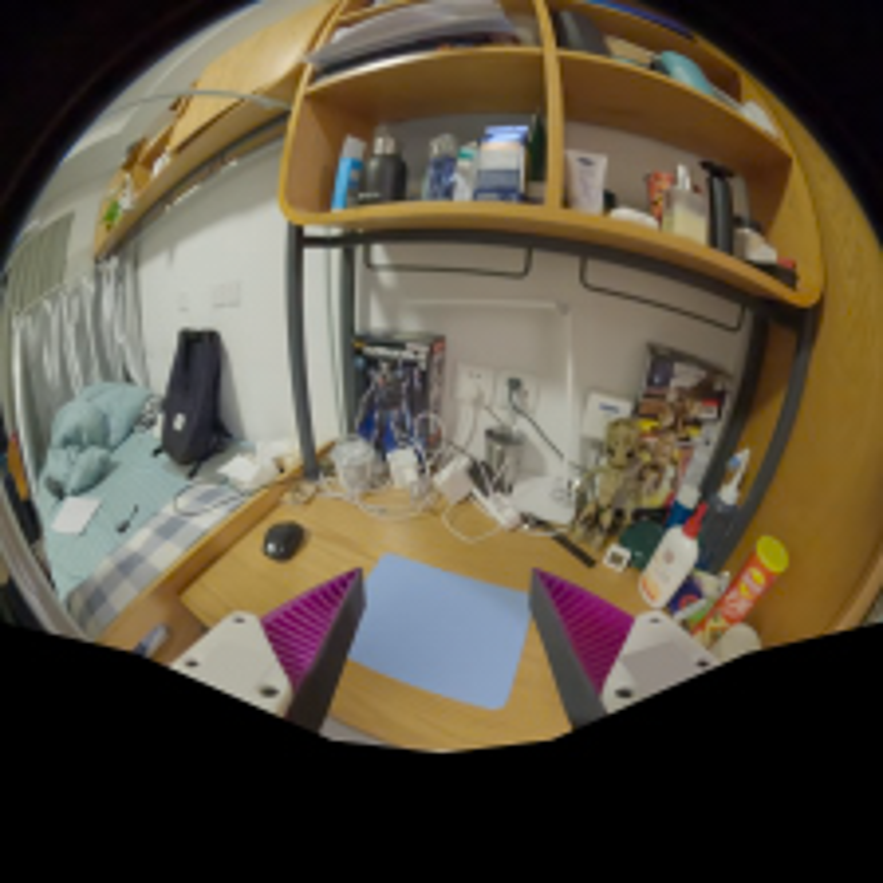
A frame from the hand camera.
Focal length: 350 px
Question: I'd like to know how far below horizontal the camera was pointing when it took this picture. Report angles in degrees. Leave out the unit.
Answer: 29

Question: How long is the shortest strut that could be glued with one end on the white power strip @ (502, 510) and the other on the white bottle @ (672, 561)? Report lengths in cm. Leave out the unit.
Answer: 25

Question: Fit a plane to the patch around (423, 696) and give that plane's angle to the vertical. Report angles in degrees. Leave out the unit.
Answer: 90

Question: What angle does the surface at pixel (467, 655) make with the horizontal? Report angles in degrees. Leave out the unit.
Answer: 1

